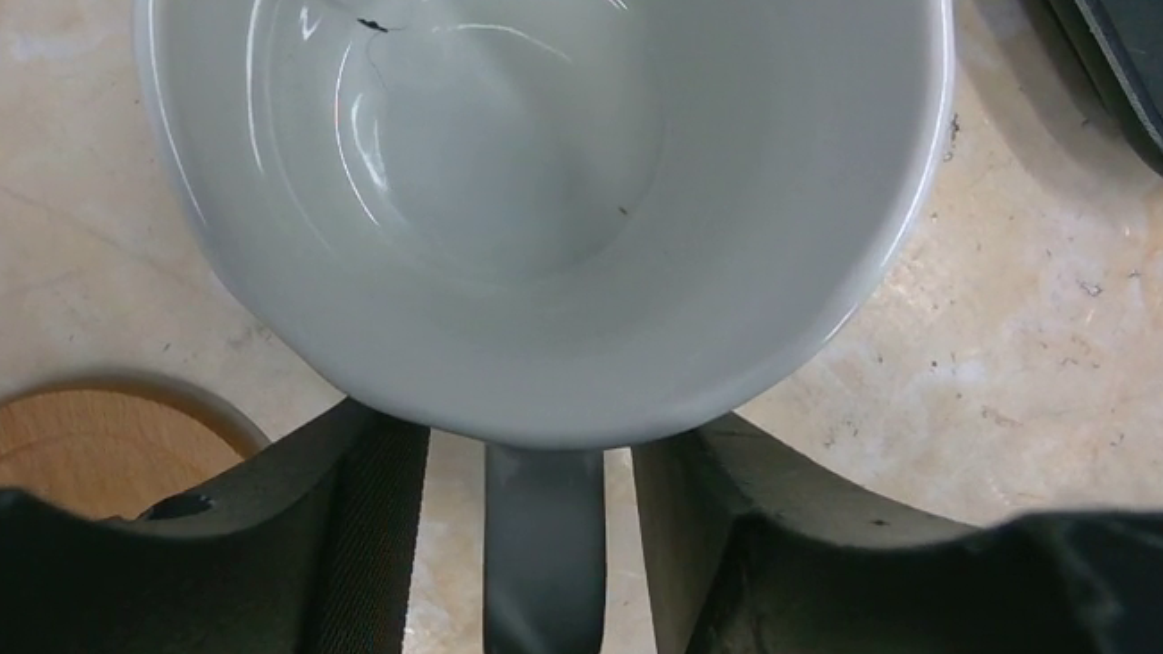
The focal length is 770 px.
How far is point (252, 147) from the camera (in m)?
0.096
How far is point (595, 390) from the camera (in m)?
0.087
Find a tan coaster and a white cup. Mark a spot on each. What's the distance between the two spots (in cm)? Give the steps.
Tan coaster: pixel (102, 449), depth ≈ 16.6 cm
White cup: pixel (545, 65), depth ≈ 12.6 cm
Offset across the image ≈ 11.9 cm
Depth offset = 16.6 - 12.6 = 4.0 cm
Total distance = sqrt(offset across the image^2 + depth offset^2) = sqrt(11.9^2 + 4.0^2) = 12.6 cm
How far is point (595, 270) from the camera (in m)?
0.122
